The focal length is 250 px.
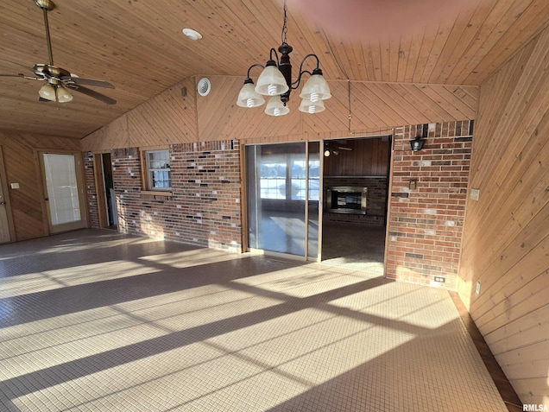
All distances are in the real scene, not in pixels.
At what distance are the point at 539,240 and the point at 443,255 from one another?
1.71m

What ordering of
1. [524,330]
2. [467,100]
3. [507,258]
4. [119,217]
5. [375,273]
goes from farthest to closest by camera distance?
[119,217]
[375,273]
[467,100]
[507,258]
[524,330]

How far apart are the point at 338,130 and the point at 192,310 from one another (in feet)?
10.1

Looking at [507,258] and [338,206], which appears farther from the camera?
[338,206]

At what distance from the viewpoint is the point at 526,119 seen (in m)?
1.92

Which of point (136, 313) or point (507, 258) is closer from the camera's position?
point (507, 258)

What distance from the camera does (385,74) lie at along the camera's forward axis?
2999 millimetres

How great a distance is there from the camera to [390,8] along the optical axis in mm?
1741

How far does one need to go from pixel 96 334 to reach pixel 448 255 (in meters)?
4.06

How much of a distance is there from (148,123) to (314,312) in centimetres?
517

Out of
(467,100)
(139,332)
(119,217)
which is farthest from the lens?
(119,217)

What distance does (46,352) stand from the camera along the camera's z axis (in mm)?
2149

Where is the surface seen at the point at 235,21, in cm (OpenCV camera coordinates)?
(-40, -189, 257)

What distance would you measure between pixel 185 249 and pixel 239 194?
5.49 feet

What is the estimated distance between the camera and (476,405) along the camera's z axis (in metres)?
1.63

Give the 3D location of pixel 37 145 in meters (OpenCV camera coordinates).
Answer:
(-5.63, -1.43, 5.97)

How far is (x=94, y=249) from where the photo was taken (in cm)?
515

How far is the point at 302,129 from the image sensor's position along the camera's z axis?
3922mm

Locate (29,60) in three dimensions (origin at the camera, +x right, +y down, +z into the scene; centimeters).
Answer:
(-337, -201, 346)

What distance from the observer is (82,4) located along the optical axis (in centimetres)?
269

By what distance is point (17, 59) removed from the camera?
339 centimetres

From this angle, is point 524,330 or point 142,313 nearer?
point 524,330

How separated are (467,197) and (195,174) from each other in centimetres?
450
